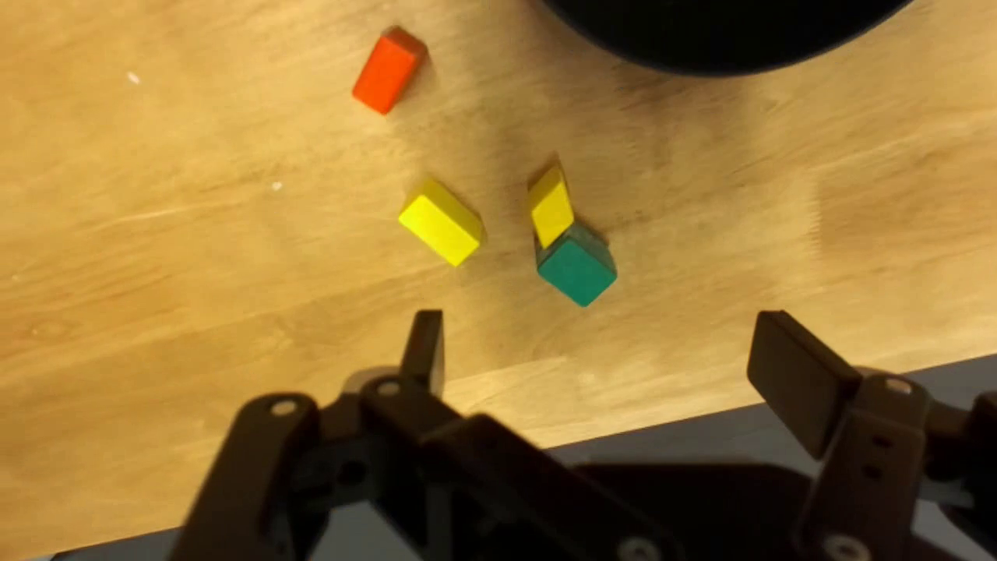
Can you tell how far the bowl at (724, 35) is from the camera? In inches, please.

8.3 in

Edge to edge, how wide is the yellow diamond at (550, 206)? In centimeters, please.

1.9 cm

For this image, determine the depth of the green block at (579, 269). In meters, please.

0.269 m

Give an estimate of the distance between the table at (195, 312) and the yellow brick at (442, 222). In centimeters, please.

16.5 cm

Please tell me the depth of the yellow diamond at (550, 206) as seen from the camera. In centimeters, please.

26.0 cm

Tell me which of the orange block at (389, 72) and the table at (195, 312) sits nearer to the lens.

The orange block

